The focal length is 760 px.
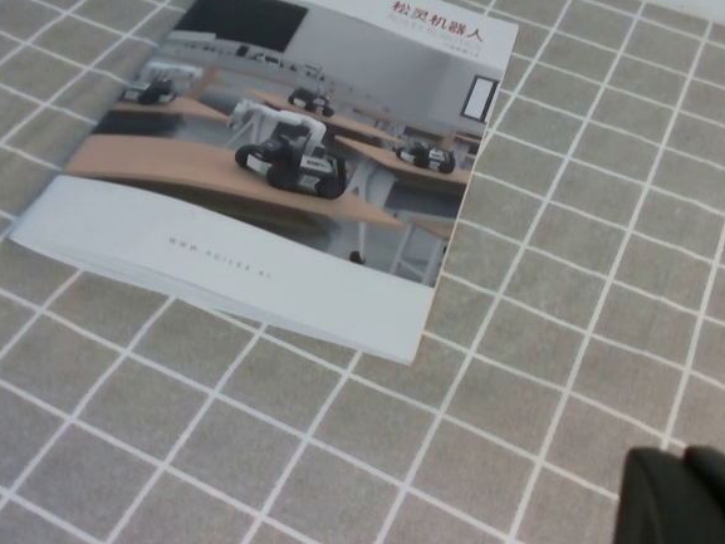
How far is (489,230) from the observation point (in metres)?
0.419

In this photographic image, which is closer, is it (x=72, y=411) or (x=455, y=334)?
(x=72, y=411)

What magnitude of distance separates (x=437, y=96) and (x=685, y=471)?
40.0 centimetres

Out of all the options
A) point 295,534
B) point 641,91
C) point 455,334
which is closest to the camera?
point 295,534

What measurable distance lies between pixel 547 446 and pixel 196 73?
0.298 metres

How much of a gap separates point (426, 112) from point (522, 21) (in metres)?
0.124

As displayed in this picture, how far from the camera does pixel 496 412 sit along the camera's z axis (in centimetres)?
34.9

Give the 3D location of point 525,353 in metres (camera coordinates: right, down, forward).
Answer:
(0.080, 0.040, 0.370)

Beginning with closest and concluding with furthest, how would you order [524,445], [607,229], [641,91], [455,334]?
[524,445]
[455,334]
[607,229]
[641,91]

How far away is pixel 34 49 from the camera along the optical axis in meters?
0.480

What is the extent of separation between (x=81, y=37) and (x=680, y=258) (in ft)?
1.258

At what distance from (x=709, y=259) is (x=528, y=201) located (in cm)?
10.2

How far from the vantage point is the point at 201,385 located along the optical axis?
1.145 feet

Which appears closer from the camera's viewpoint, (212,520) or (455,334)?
(212,520)

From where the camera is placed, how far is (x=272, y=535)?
1.016ft

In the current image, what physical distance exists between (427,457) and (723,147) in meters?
0.285

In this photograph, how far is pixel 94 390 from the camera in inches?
13.57

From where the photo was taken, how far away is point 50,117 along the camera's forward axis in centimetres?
44.6

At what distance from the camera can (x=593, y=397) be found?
358 millimetres

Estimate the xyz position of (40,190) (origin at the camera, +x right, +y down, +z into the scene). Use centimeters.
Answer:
(-17.1, -4.3, 41.3)

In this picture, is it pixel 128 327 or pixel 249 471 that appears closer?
pixel 249 471

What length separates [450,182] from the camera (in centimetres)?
43.5

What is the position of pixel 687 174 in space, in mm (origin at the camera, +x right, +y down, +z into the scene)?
(193, -58, 455)
